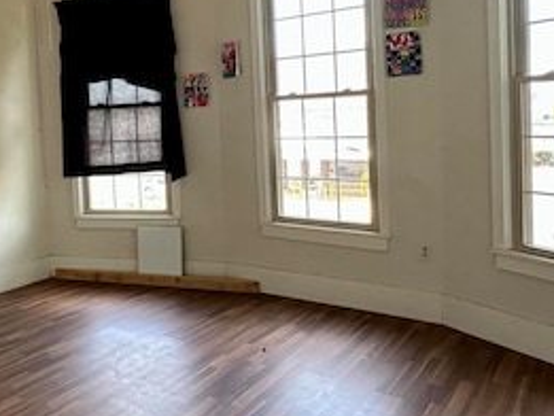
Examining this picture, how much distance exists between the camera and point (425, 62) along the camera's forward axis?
11.5 feet

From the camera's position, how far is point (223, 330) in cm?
358

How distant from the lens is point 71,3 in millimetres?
4128

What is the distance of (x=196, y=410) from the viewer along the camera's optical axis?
261cm

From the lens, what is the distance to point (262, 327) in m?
3.63

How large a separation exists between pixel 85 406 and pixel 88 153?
235 cm

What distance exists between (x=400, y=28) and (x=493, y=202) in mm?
1159

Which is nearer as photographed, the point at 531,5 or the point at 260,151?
the point at 531,5

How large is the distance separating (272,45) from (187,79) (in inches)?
28.9

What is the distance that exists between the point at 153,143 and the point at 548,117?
265 cm

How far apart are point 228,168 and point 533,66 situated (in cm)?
210

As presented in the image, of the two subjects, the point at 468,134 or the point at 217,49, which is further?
the point at 217,49

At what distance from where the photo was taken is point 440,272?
371cm

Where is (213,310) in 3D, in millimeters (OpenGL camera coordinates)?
(-489, -702, -3926)

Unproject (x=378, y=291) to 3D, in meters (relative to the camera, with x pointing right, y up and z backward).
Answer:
(0.61, -0.52, -3.90)

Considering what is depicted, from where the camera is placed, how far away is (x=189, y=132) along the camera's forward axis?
14.1ft

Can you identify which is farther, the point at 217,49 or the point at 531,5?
the point at 217,49

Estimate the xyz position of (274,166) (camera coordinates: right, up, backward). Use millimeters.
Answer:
(-55, 332, -4138)

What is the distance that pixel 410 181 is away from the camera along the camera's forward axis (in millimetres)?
3674

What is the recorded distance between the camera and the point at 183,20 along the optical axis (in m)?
4.12

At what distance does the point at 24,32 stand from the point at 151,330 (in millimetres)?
2709
